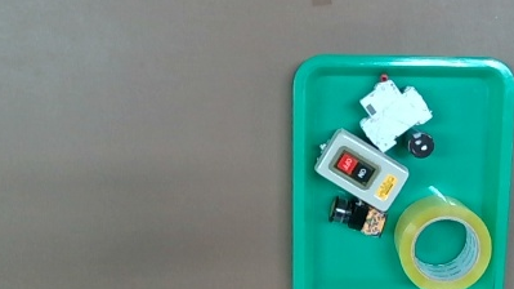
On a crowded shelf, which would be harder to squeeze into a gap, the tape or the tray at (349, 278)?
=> The tray.
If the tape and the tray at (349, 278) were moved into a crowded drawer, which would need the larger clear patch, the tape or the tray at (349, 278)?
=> The tray.
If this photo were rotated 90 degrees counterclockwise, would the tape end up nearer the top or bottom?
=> Top.
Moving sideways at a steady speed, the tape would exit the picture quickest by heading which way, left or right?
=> Right.
